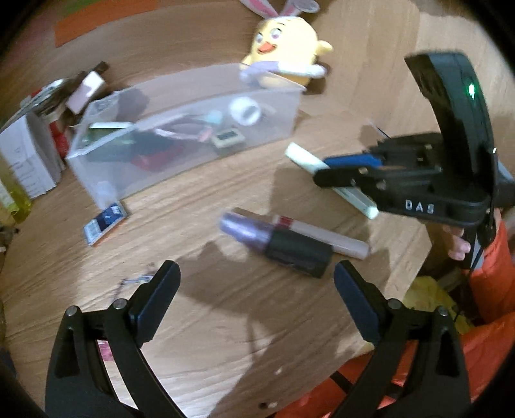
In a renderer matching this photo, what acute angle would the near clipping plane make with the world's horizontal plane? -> approx. 37°
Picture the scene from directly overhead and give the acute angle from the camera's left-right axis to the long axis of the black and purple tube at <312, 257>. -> approx. 25°
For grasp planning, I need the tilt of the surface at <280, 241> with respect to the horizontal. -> approx. 12°
